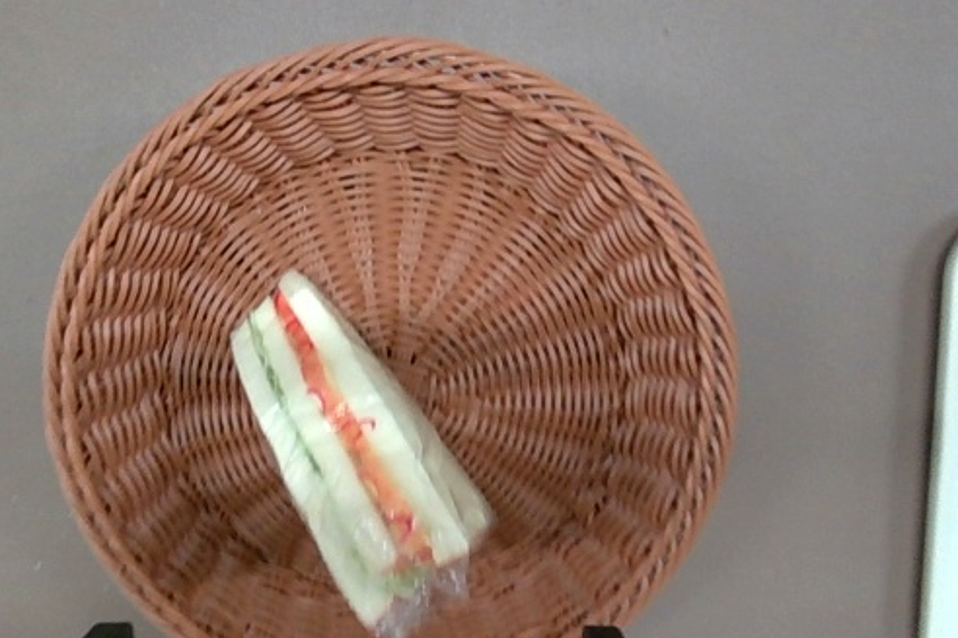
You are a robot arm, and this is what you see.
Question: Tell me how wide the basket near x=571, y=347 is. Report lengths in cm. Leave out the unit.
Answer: 28.8

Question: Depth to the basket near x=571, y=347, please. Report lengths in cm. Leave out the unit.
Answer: 35.5

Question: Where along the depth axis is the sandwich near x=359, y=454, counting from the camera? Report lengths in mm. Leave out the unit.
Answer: 281

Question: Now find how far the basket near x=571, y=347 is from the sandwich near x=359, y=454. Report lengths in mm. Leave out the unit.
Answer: 127

